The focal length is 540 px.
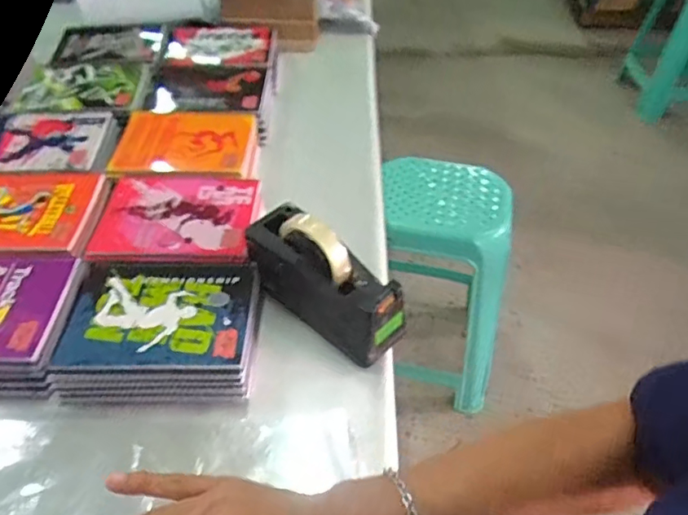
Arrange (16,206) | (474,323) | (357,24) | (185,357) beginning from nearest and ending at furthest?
(185,357) → (16,206) → (357,24) → (474,323)

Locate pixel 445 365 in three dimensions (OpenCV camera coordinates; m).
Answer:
(0.295, 0.314, 1.584)

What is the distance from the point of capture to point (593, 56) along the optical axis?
2.356 metres

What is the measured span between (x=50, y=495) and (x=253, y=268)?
0.976ft

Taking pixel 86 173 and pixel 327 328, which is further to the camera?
pixel 86 173

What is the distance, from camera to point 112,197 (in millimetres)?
720

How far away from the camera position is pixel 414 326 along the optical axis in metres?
1.574

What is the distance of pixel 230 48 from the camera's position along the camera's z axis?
38.81 inches

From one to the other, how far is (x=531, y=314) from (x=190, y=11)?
1175 mm

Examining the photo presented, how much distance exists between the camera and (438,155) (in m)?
2.144

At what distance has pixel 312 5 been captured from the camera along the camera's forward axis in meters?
1.068

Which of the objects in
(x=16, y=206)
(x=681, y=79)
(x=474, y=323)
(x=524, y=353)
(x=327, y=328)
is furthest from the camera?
(x=681, y=79)

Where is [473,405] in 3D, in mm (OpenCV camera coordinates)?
(325, 373, 1372)

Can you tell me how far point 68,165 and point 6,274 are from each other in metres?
0.198

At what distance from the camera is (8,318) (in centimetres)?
58.4

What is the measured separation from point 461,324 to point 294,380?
107.3 centimetres

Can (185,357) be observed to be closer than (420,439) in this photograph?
Yes

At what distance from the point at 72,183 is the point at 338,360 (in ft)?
1.422

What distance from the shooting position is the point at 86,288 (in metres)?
0.612

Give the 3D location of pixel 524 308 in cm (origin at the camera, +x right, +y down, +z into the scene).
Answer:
(52.3, 14.7, 157.8)

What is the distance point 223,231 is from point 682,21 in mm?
1885

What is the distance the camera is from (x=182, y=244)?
0.665 metres

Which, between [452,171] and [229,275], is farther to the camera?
[452,171]
